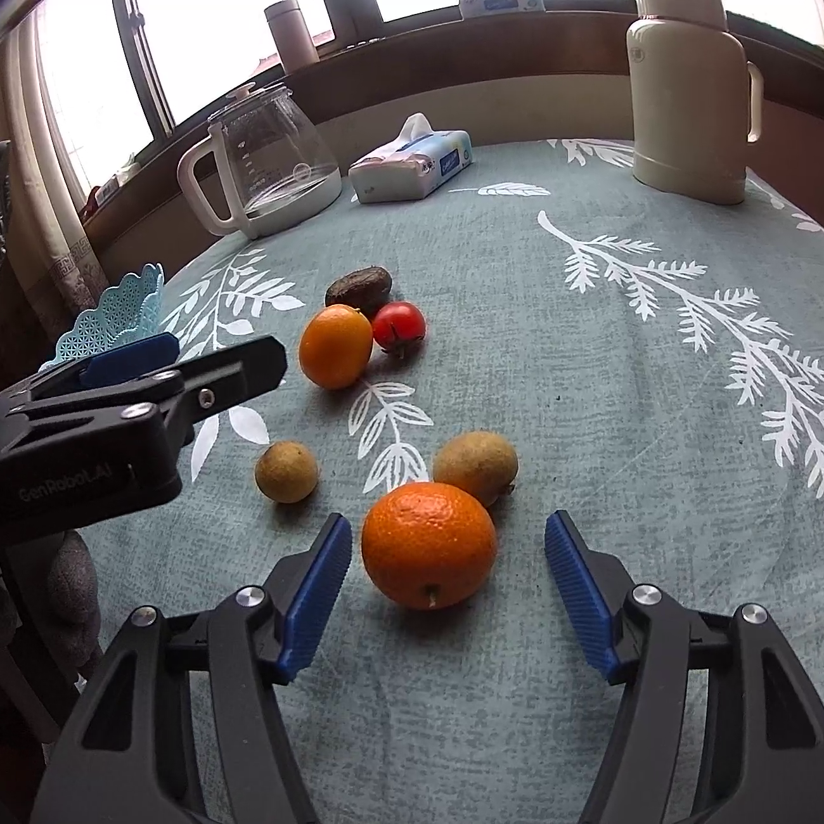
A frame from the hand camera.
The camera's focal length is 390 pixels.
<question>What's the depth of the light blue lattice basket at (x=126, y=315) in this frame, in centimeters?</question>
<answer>31.7</answer>
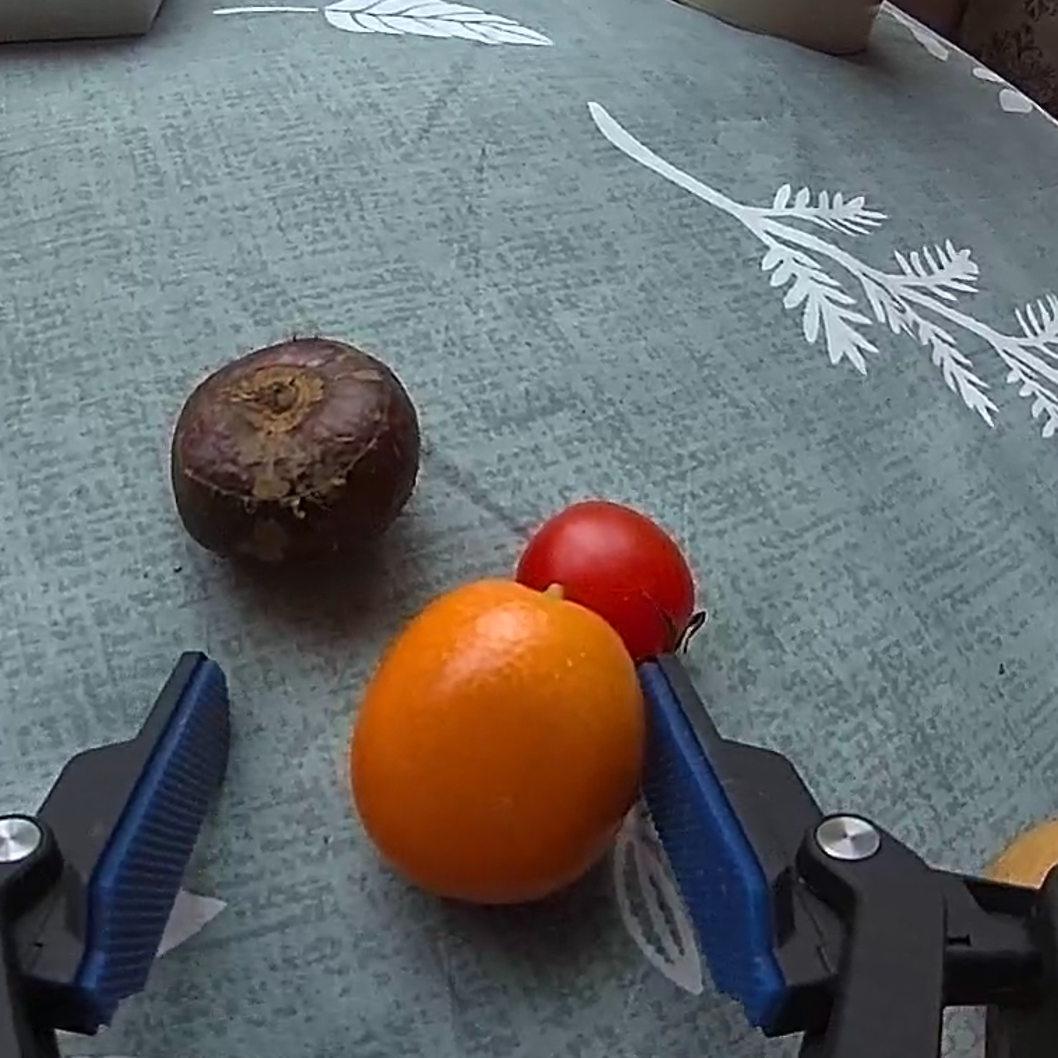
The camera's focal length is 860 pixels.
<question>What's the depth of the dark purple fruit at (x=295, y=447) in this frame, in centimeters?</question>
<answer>12.6</answer>
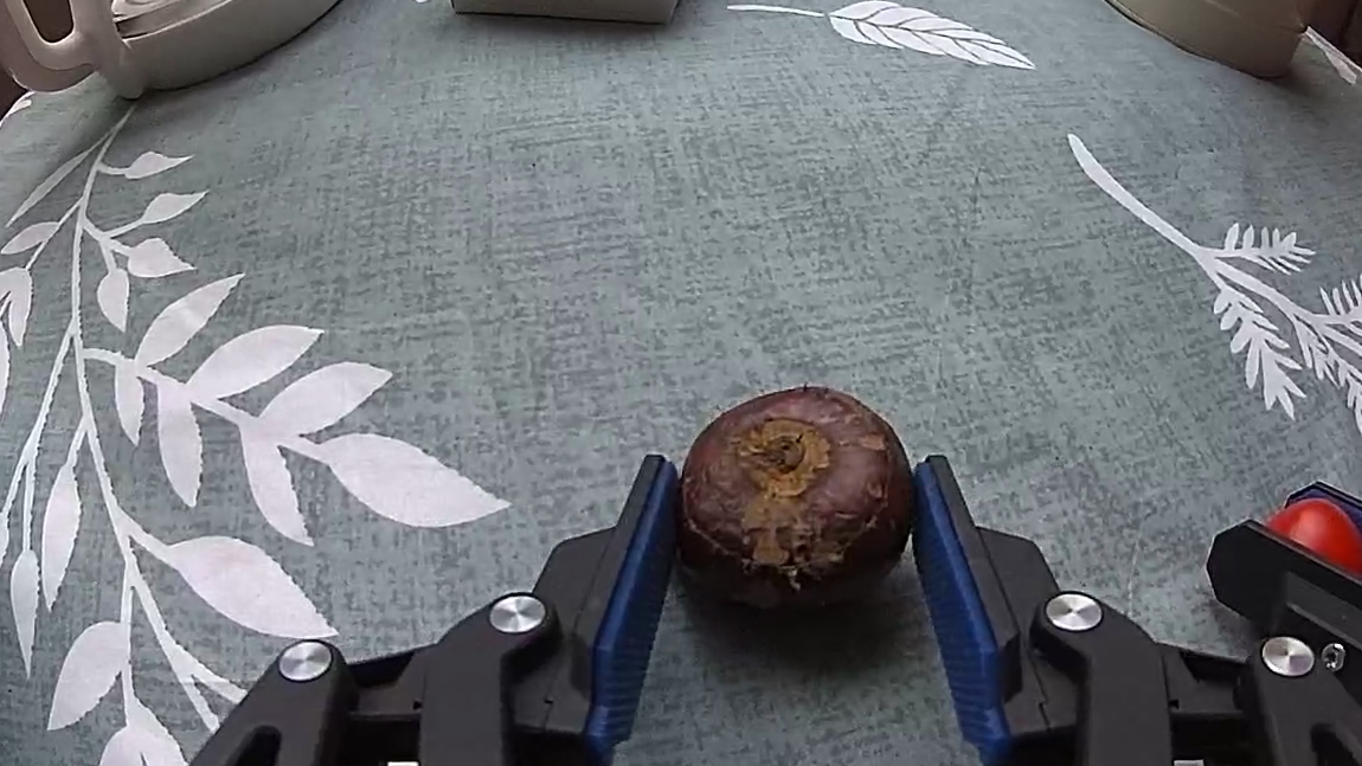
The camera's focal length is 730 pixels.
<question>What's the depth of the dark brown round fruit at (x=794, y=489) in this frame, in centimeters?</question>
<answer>11.2</answer>
